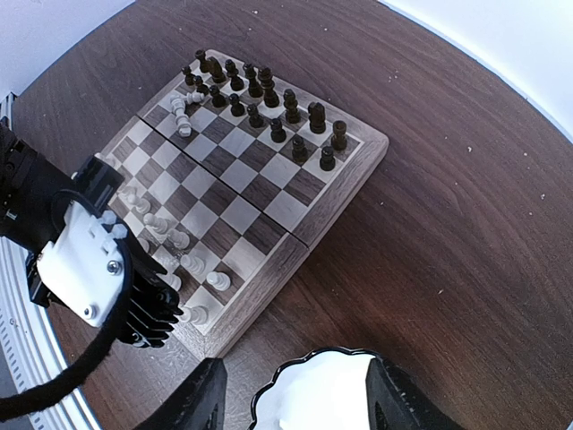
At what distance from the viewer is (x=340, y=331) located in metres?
0.26

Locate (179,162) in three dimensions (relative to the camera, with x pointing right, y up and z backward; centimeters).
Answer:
(-12.3, 5.5, -31.6)

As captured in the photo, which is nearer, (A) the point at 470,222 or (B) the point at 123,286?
(B) the point at 123,286

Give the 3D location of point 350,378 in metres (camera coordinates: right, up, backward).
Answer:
(0.048, -0.134, -0.218)

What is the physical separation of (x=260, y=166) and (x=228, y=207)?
2.06 inches

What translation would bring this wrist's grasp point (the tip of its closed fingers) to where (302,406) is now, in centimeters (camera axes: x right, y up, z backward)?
(0.8, -10.7, -12.7)

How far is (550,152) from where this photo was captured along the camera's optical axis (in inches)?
11.80

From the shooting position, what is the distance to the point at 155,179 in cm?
31.3

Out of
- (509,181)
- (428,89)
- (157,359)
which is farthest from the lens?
(428,89)

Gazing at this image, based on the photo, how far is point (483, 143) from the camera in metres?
0.31

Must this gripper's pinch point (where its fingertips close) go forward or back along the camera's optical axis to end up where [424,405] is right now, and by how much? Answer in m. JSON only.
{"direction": "back", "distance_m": 0.031}

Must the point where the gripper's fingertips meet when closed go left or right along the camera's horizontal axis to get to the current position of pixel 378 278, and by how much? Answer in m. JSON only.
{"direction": "right", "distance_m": 0.080}

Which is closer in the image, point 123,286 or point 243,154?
point 123,286

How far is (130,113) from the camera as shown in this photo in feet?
1.29

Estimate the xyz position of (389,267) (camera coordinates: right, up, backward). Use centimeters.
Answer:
(9.4, -5.2, -27.7)

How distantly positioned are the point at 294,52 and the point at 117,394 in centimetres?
49.2

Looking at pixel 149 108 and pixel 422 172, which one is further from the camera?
pixel 149 108

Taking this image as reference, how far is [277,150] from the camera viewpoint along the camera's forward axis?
30.8cm

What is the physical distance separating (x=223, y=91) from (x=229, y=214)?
0.545ft

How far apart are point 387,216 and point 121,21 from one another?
0.69m

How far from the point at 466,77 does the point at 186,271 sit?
435 mm

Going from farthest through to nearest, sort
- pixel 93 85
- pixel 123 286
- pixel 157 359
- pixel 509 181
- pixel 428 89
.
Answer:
pixel 93 85
pixel 428 89
pixel 509 181
pixel 157 359
pixel 123 286

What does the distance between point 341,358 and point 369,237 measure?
0.398 feet

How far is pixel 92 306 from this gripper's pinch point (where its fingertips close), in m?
0.10

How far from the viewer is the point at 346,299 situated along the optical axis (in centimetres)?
27.1

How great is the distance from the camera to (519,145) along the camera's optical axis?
1.009 feet

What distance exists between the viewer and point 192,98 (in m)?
0.34
